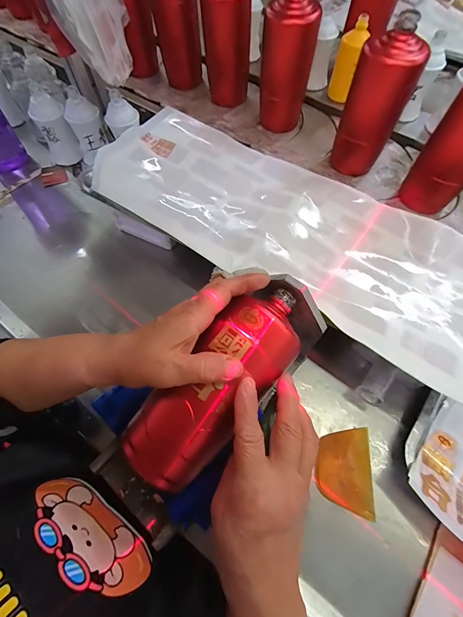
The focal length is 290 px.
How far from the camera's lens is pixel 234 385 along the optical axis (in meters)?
0.233

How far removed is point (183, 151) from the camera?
0.488 meters

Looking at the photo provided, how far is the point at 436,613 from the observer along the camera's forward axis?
0.873ft

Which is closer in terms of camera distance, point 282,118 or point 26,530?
point 26,530

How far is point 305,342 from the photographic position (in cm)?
32.5

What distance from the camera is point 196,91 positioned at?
0.627 meters

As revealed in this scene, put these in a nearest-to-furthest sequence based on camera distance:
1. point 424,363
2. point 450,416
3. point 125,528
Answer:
point 125,528 → point 424,363 → point 450,416

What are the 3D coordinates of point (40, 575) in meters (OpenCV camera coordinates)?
(-0.128, 0.179, 0.192)

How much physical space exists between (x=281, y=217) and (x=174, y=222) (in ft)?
0.500

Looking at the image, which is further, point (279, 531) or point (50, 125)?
point (50, 125)

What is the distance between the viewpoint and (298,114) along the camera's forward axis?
55.0cm

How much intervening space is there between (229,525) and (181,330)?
0.139 m

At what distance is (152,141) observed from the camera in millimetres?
489

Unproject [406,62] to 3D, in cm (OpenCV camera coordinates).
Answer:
(22.3, -31.5, 36.7)

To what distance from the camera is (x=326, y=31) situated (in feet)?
1.688

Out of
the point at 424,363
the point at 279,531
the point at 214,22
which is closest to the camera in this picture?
the point at 279,531

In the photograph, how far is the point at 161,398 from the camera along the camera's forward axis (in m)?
0.245

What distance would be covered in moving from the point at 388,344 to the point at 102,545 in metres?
0.335

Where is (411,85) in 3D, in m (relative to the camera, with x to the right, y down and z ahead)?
(0.243, -0.302, 0.388)

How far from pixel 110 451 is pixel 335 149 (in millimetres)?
551

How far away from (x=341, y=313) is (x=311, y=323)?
6.4cm

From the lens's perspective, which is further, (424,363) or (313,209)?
(313,209)

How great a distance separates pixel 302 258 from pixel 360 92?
0.258 m
